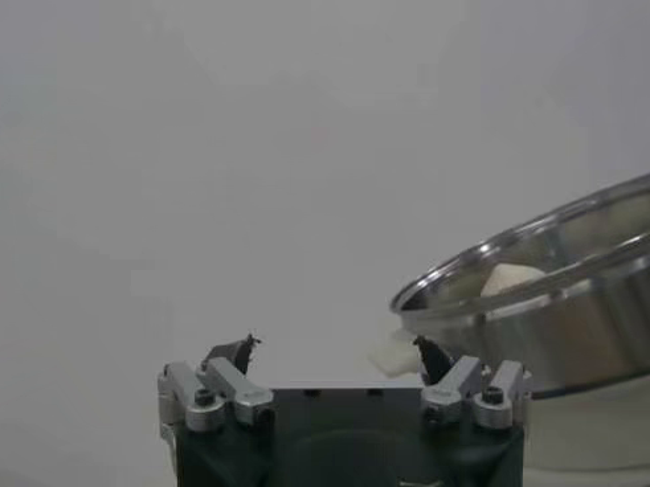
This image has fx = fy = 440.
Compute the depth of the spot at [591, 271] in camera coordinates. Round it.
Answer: About 10in.
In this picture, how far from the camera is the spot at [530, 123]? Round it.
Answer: About 29in.
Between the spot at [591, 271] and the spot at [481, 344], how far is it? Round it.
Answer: About 3in.
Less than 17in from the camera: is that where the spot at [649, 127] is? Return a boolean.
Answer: False
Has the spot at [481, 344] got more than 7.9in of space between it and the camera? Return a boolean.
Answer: True
